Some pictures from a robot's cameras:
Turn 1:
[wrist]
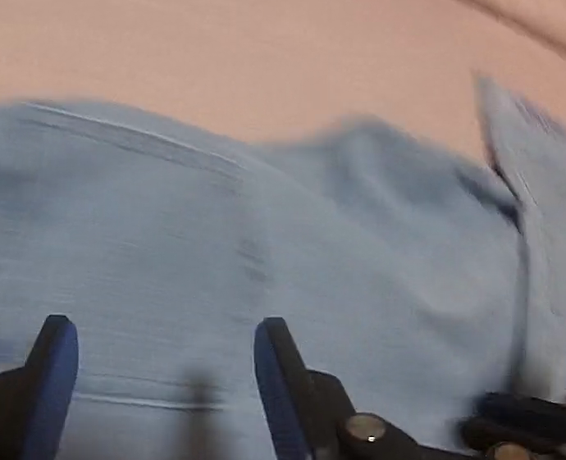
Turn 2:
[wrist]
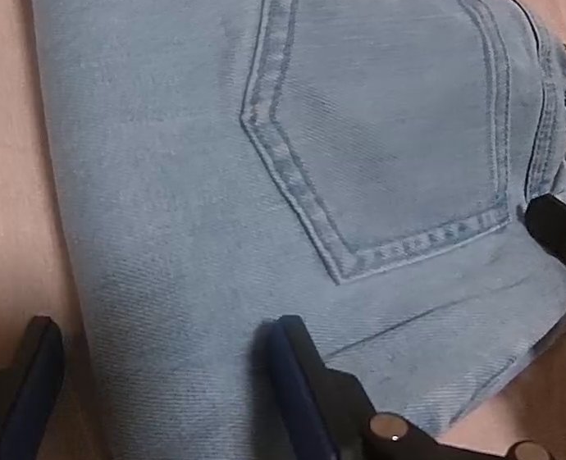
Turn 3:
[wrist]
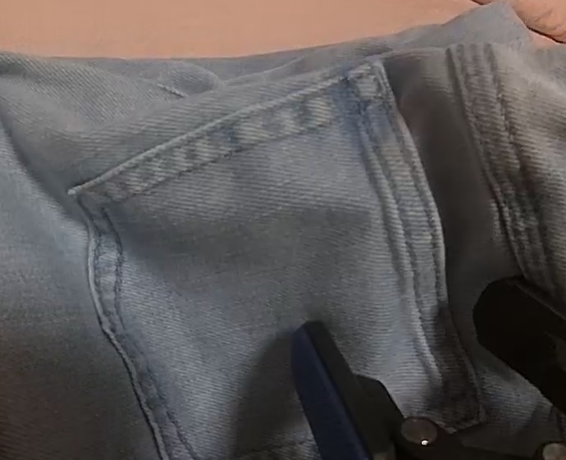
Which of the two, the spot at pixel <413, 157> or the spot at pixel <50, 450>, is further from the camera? the spot at pixel <413, 157>
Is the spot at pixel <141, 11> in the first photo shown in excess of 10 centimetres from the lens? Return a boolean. true
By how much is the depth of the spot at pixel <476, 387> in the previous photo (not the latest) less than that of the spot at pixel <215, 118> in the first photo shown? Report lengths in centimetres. 13.9 centimetres
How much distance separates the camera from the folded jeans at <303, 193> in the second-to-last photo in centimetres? 13.6 centimetres
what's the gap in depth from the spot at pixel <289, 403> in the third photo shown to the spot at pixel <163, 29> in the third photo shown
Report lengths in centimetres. 13.1 centimetres
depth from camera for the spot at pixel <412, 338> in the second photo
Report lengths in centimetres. 13.7 centimetres
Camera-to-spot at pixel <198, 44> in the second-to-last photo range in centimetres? 12.8 centimetres
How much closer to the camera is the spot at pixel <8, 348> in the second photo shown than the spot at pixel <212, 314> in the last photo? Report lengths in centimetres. 2.3 centimetres
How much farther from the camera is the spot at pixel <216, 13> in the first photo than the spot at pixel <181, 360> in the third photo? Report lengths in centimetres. 23.3 centimetres
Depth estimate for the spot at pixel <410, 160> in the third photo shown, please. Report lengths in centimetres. 12.5 centimetres
